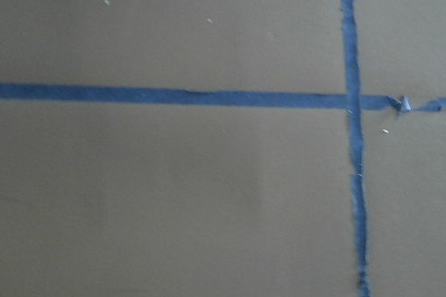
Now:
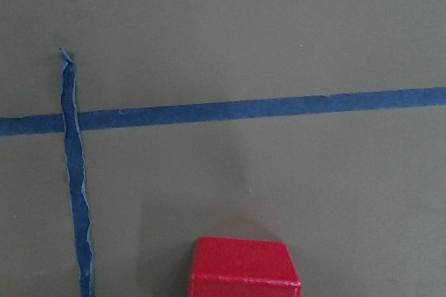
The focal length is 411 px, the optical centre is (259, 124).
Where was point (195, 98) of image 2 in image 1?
out of view
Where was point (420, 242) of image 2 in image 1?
[4, 234]
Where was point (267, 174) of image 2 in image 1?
out of view
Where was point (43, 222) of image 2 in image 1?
out of view
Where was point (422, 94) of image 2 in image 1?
[25, 90]
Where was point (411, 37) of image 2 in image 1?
[21, 40]
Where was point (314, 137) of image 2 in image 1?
out of view
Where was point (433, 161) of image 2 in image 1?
[27, 153]
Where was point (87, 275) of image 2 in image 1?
out of view
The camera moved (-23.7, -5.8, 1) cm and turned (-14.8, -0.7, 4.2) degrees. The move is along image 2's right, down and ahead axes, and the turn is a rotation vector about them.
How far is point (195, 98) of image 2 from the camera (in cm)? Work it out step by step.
Match in image 1: out of view, so can't triangulate
Depth by eye ≈ 22.2 cm
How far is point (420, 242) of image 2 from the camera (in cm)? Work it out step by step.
Match in image 1: (4, 234)
Lens distortion: small
Without the rotation = (4, 234) rotated by (14.8, 0.7, -4.2) degrees = (25, 142)
Parallax in x = 25 − 420 = -395 px
Pixels from centre = 25 − 259 = -234 px
Depth = (focal length × move right − pixels from centre × move ahead) ÷ parallax = (411 × (-23.7) − (-234) × 1) ÷ (-395) = (-9740.7 − (-234)) ÷ (-395) = -9506.7 ÷ (-395) = 24.1 cm
